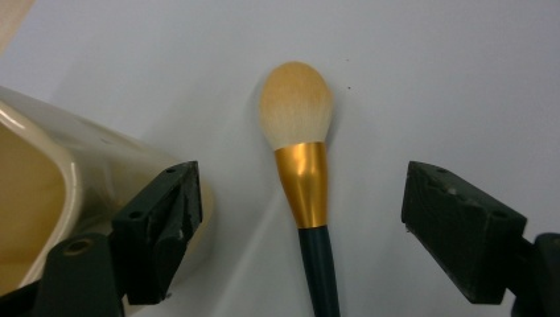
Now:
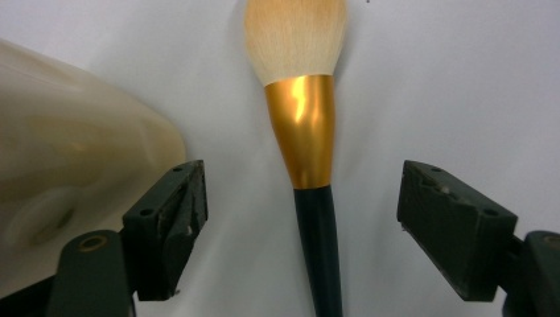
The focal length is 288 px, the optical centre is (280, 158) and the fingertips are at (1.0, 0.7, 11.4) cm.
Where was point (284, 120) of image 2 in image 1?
[289, 176]
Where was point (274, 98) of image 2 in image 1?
[281, 159]
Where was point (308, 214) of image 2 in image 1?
[308, 248]
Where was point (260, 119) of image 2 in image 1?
[271, 176]
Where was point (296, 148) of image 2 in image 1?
[299, 196]
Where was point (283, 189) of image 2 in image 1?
[289, 230]
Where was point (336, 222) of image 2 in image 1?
[333, 258]
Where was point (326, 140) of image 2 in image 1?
[322, 191]
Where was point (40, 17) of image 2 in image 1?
[110, 103]
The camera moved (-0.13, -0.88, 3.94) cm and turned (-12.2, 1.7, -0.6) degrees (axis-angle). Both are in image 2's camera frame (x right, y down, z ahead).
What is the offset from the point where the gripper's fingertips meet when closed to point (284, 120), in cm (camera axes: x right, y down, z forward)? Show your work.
Same point in image 1: (289, 176)
Lens distortion: small
With the camera's turn undone = (289, 176) rotated by (12.2, -1.7, 0.6) degrees = (281, 114)
Shift in y = 114 - 120 = -6 px, too small to triangulate
Estimated depth ≈ 11.9 cm
Right of the camera = (x - centre x) × depth / focal length = (284 - 280) × 11.9 / 288 = 0.2 cm
Down from the camera = (y - centre y) × depth / focal length = (120 - 158) × 11.9 / 288 = -1.6 cm
Offset = (right, down, depth) - fingertips = (0.2, -1.6, 11.9) - (1.0, 0.7, 11.4) = (-0.8, -2.3, 0.5) cm
Would the fingertips close on that exact spot? no
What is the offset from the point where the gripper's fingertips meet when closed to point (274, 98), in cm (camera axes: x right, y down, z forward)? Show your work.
Same point in image 1: (281, 159)
Lens distortion: small
With the camera's turn undone = (281, 159) rotated by (12.2, -1.7, 0.6) degrees = (273, 97)
Shift in x = 273 - 274 = -1 px, too small to triangulate
Estimated depth ≈ 11.9 cm
Right of the camera = (x - centre x) × depth / focal length = (274 - 280) × 11.9 / 288 = -0.2 cm
Down from the camera = (y - centre y) × depth / focal length = (98 - 158) × 11.9 / 288 = -2.5 cm
Offset = (right, down, depth) - fingertips = (-0.2, -2.5, 11.9) - (1.0, 0.7, 11.4) = (-1.2, -3.2, 0.5) cm
Would the fingertips close on that exact spot? no
